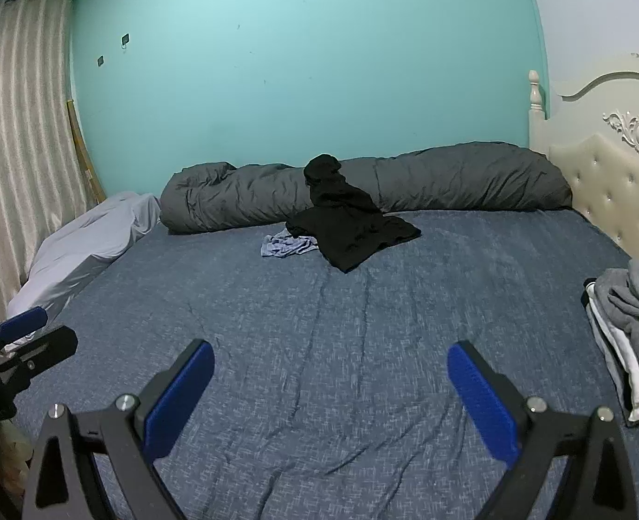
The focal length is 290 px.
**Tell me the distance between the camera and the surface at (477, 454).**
32.1 cm or so.

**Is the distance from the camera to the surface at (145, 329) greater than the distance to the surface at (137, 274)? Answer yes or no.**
No.

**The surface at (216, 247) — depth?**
Approximately 108.6 cm.

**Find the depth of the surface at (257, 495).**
That's 32.4 cm.

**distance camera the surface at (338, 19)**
It's 102.2 cm away.

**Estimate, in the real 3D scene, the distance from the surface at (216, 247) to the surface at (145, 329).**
46.7 cm

